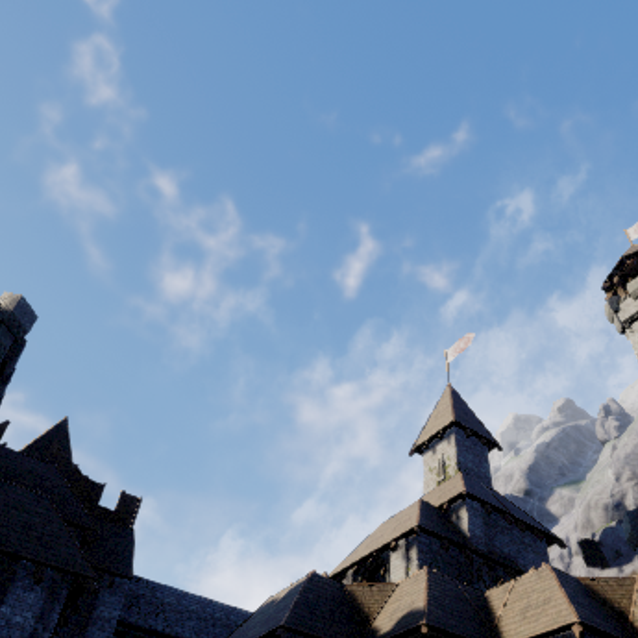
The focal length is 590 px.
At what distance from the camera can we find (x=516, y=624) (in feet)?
55.8

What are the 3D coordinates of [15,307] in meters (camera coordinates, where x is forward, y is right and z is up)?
(28.58, -13.89, 0.19)

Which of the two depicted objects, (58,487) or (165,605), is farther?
(165,605)

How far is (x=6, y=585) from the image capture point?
16.4m

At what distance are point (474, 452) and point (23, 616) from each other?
2636 centimetres

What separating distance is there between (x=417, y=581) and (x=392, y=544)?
4.42 m

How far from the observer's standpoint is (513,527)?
27.6 m

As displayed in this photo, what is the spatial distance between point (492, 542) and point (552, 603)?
9.62 metres

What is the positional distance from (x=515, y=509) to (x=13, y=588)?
76.5ft

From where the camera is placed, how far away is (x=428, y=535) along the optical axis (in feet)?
77.4

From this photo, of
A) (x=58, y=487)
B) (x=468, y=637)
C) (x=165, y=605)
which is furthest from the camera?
(x=165, y=605)

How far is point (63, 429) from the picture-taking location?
3818 centimetres

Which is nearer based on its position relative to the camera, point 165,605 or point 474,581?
point 474,581

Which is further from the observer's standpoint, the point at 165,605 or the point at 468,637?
the point at 165,605

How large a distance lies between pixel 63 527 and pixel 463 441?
2371cm

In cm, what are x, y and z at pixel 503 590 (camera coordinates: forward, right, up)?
(1970, 672, -987)

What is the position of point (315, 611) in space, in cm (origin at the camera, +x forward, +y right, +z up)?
(1814, -11, -967)

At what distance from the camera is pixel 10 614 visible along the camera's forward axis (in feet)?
51.9

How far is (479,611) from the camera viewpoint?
18.7 meters

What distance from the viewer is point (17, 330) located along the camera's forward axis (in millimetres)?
28634

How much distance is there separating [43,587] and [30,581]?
1.29ft

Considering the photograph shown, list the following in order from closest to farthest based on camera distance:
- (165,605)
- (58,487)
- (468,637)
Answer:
(468,637), (58,487), (165,605)

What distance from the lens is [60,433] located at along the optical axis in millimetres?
37744
